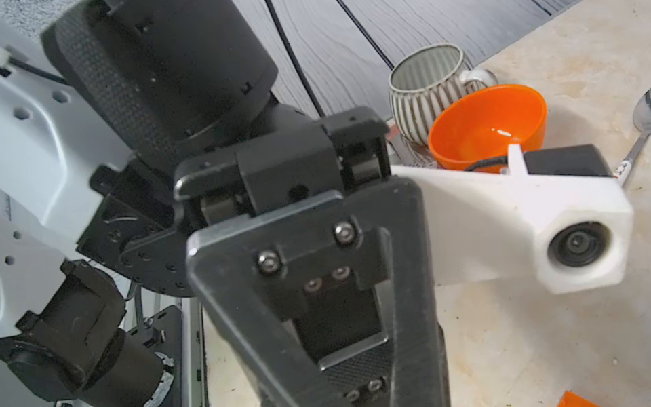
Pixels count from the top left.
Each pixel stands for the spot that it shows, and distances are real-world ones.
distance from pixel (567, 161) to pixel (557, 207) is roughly 2.2 cm
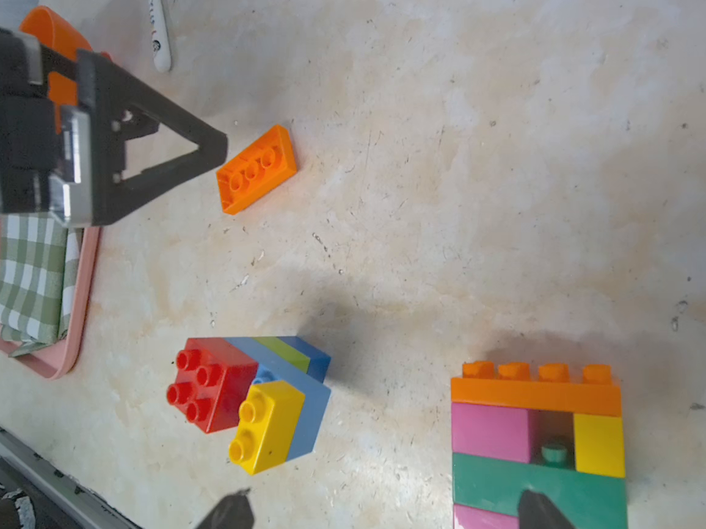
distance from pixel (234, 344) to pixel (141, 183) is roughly 8.3 cm
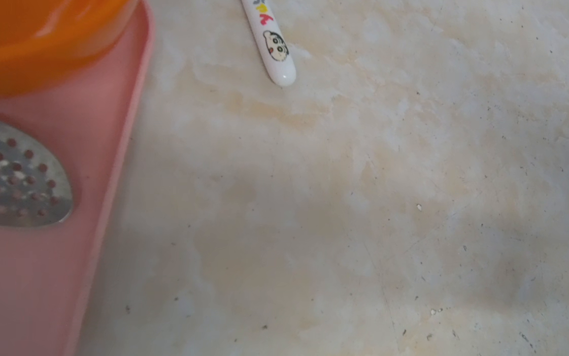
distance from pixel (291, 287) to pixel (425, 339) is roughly 9.0 cm
